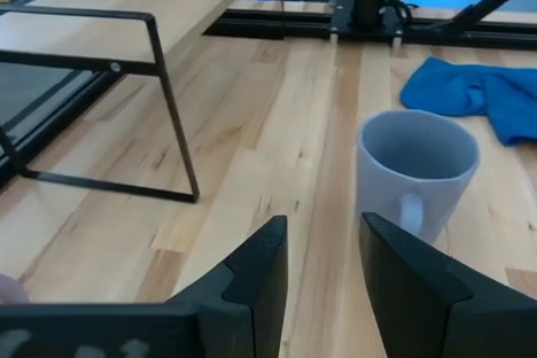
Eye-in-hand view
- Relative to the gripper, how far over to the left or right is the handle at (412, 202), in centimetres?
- 7.3 cm right
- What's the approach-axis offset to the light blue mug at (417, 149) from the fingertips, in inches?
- 8.2 in
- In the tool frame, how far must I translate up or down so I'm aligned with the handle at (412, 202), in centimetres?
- 5.2 cm down
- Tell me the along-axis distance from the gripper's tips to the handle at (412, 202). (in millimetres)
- 129 mm
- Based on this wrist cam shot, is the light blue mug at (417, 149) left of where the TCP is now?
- no
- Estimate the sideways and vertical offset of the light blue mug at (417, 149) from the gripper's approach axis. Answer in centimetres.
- 10.0 cm right / 4.0 cm down
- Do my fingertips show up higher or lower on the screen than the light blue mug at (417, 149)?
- lower
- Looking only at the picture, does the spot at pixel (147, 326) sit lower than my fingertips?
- yes
